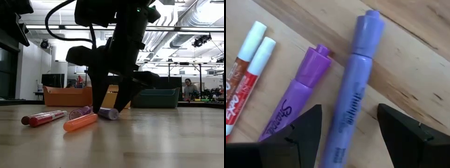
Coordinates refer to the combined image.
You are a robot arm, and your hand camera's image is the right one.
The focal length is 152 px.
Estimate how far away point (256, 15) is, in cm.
11.7
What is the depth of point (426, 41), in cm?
9.9
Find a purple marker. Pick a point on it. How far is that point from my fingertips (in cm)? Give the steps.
Where the fingertips would meet: at (351, 109), depth ≈ 10.9 cm
Purple marker: at (349, 105), depth ≈ 9.6 cm
Forward = object depth - fingertip depth = 9.6 - 10.9 = -1.3 cm
Right of the fingertips ≈ -0.3 cm
Down from the fingertips ≈ -0.5 cm
Straight-line distance = sqrt(forward^2 + right^2 + down^2) = sqrt((-1.3)^2 + (-0.3)^2 + (-0.5)^2) = 1.4 cm
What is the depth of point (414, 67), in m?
0.102
